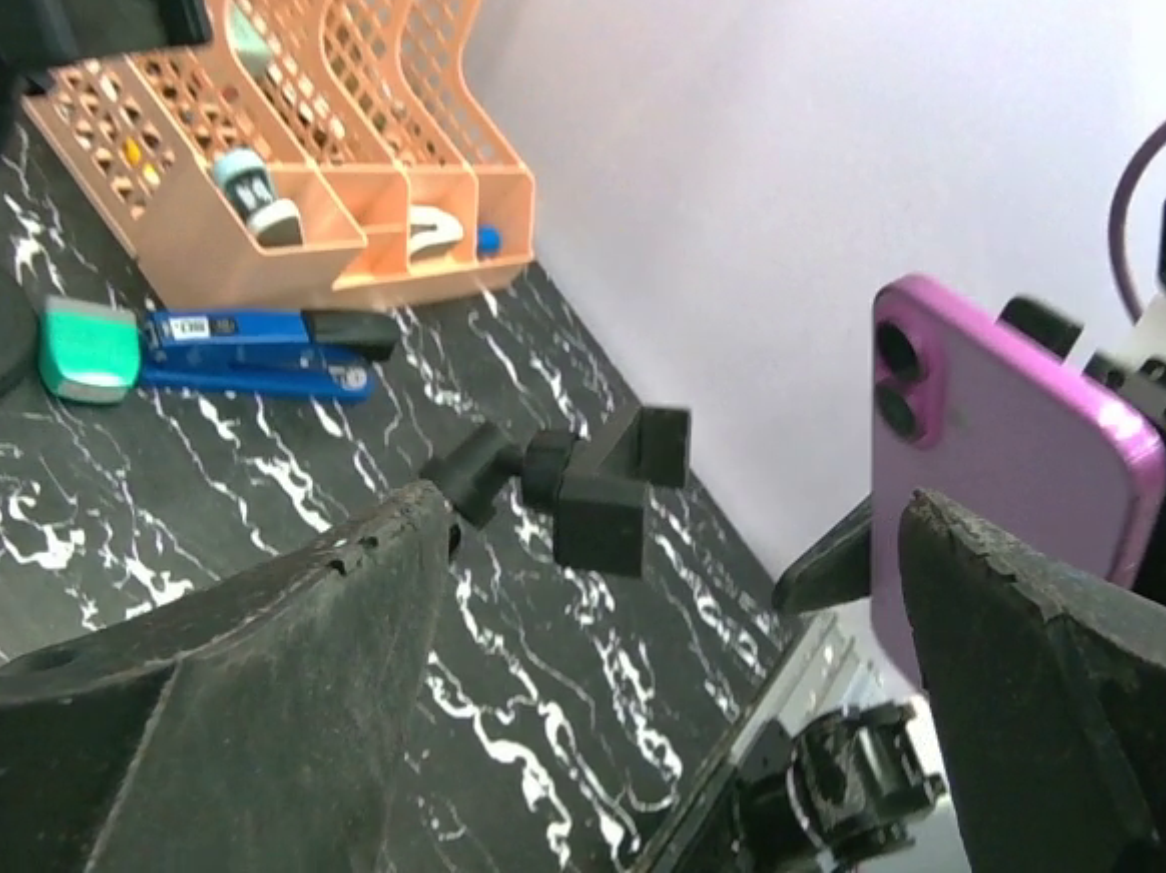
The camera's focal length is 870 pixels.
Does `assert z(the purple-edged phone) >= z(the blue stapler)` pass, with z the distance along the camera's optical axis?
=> no
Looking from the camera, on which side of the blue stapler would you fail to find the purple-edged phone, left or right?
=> left
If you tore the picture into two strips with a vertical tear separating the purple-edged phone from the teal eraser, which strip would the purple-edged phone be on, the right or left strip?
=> right
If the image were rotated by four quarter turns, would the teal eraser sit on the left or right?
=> left
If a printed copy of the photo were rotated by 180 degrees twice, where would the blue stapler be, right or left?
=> left
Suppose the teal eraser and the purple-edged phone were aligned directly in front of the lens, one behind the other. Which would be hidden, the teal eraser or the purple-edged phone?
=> the teal eraser
